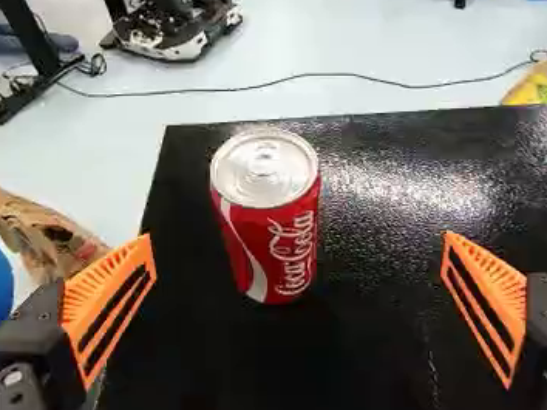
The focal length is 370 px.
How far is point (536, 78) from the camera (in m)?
1.382
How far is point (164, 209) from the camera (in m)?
0.299
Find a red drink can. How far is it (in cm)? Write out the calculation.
Position in the image: (265, 170)
Endpoints: (218, 215), (317, 215)
Apparent size = 317 - 218 = 99 px
True size ≈ 5.1 cm
Depth = focal length × true size / apparent size = 370 × 5.1 / 99 = 19.1 cm
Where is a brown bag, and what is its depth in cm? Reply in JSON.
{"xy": [54, 246], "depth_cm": 87.1}
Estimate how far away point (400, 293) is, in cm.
24.7
